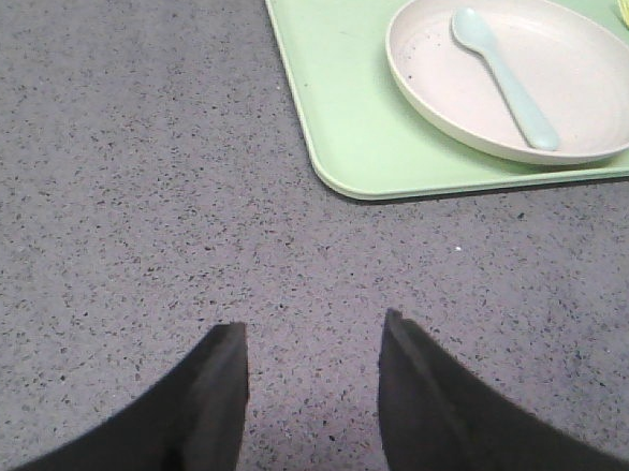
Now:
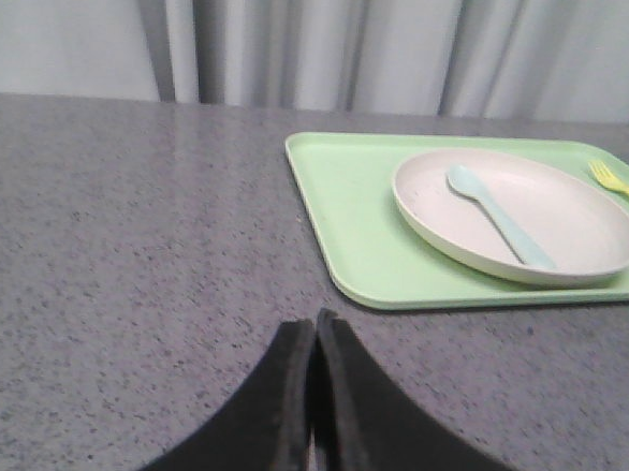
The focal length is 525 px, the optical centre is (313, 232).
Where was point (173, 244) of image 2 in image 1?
[135, 125]
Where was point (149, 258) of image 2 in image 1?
[110, 144]
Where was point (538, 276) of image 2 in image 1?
[538, 157]
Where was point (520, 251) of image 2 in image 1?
[522, 123]
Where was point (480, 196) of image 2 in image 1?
[485, 50]
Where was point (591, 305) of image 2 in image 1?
[592, 183]
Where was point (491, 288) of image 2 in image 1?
[485, 168]
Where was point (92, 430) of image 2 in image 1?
[63, 350]
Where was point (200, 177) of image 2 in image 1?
[161, 32]
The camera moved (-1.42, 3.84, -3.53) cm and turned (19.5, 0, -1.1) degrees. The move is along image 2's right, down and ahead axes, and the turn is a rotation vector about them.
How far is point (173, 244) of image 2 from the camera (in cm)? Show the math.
In image 1: (135, 125)
Lens distortion: small
Corrected for the turn = (135, 125) rotated by (-19.5, 0, 1.1) degrees = (137, 302)
Parallax in y = 302 - 244 = 58 px
Pixels from centre = 302 - 232 = 70 px
Depth = (focal length · move down - pixels from centre · move ahead) / parallax = (525 · 3.84 - 70 · (-3.53)) / 58 = (2016 - (-247.1)) / 58 = 2263.1 / 58 = 39.0 cm
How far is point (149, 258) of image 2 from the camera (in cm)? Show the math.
In image 1: (110, 144)
Lens distortion: small
Corrected for the turn = (110, 144) rotated by (-19.5, 0, 1.1) degrees = (110, 320)
Parallax in y = 320 - 258 = 62 px
Pixels from centre = 320 - 232 = 88 px
Depth = (focal length · move down - pixels from centre · move ahead) / parallax = (525 · 3.84 - 88 · (-3.53)) / 62 = (2016 - (-310.64)) / 62 = 2326.64 / 62 = 37.5 cm
